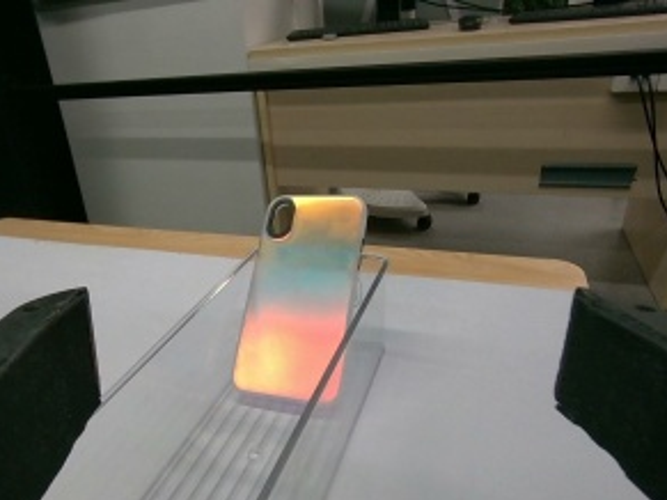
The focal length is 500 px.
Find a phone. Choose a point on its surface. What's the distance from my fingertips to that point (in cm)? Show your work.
Where the fingertips would meet: at (320, 303), depth: about 11.2 cm
Phone: at (312, 230), depth: about 34.5 cm
Forward = object depth - fingertip depth = 34.5 - 11.2 = 23.3 cm
Right of the fingertips: about 1.3 cm
Down from the fingertips: about -3.7 cm
Straight-line distance = sqrt(forward^2 + right^2 + down^2) = sqrt(23.3^2 + 1.3^2 + (-3.7)^2) = 23.6 cm
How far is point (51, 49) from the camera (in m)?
1.61
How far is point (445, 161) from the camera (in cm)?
138.2
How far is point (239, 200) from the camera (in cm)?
166.9
